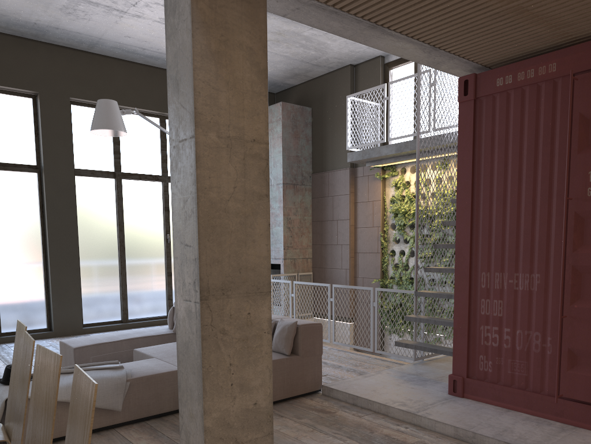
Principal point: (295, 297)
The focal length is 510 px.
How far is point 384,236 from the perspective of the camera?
9.85 metres

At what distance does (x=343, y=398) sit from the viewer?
5.31m

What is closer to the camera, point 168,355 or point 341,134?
point 168,355

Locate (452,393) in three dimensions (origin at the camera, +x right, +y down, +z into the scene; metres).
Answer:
(1.59, 0.96, 5.13)

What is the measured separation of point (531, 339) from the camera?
14.8 ft

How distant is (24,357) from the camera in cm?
270

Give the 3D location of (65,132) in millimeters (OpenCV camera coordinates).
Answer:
(-4092, -2943, 9005)

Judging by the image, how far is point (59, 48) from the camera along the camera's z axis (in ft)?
29.0

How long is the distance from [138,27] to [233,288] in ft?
22.8

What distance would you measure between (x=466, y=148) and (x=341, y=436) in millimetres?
2928

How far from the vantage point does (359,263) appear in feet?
33.7

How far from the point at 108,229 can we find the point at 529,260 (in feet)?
25.8

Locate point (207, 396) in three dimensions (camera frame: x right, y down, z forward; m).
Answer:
(-0.54, 0.59, 3.08)

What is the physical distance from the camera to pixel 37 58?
340 inches

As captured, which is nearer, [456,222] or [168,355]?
[456,222]

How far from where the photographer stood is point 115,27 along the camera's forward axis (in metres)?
8.14

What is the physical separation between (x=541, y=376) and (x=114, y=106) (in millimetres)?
5612

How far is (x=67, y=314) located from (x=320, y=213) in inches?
213

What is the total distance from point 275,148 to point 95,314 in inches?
195

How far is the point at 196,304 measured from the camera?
3.04 m

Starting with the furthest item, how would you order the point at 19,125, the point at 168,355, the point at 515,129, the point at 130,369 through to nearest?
the point at 19,125, the point at 168,355, the point at 130,369, the point at 515,129

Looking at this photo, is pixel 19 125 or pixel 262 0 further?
pixel 19 125

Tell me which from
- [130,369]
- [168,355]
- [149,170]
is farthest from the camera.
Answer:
[149,170]
